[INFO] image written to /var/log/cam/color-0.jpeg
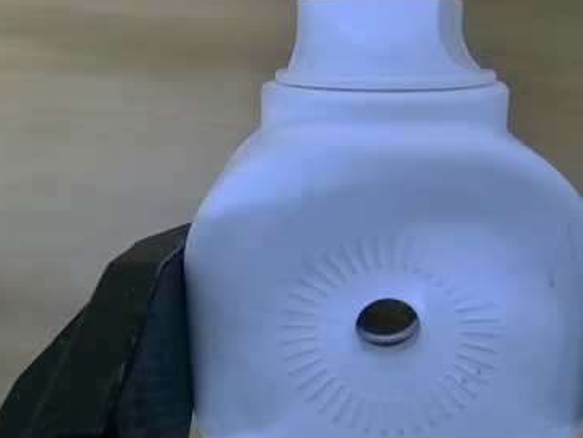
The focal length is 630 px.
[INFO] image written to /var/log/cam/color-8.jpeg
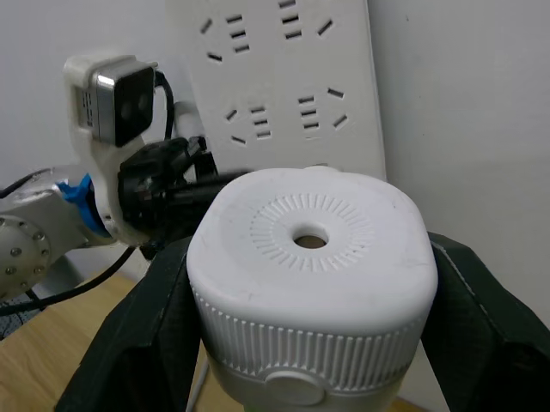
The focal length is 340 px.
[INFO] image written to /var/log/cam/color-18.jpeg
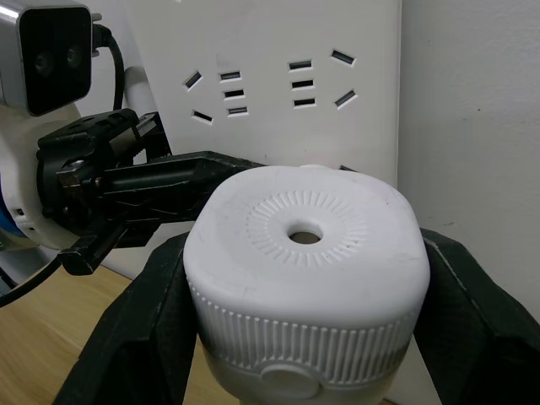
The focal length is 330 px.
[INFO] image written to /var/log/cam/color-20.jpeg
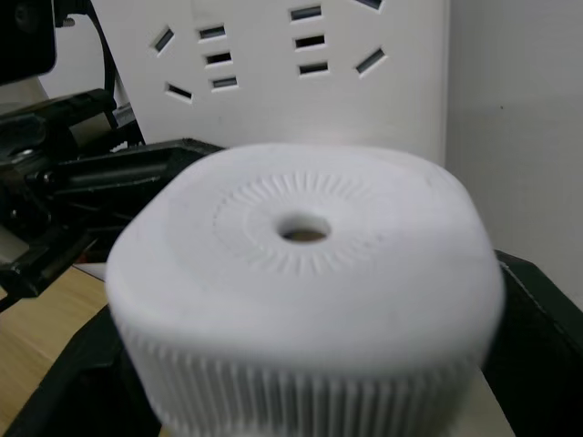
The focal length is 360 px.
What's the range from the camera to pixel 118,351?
approximately 0.061 m
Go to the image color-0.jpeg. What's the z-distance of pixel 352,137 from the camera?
approximately 0.078 m
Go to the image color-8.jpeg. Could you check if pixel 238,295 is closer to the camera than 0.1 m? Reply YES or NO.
YES
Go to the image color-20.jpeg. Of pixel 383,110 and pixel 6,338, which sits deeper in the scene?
pixel 6,338
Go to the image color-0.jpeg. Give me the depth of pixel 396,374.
approximately 0.086 m
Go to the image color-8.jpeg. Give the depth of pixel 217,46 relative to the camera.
approximately 0.156 m
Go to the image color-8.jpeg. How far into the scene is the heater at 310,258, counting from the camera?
approximately 0.073 m
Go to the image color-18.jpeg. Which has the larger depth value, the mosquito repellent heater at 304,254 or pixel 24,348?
pixel 24,348
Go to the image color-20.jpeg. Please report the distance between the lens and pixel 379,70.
approximately 0.081 m
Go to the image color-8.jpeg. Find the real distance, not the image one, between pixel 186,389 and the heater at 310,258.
approximately 0.038 m
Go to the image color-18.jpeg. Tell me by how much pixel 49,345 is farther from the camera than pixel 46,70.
approximately 0.298 m
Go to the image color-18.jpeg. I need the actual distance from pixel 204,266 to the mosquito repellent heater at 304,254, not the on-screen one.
approximately 0.021 m
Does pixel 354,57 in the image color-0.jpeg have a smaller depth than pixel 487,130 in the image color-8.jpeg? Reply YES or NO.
YES
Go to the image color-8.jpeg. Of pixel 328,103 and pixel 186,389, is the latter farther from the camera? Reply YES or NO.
NO
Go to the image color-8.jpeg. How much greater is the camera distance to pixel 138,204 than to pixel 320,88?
approximately 0.029 m
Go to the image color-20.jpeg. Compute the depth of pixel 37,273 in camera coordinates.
approximately 0.095 m
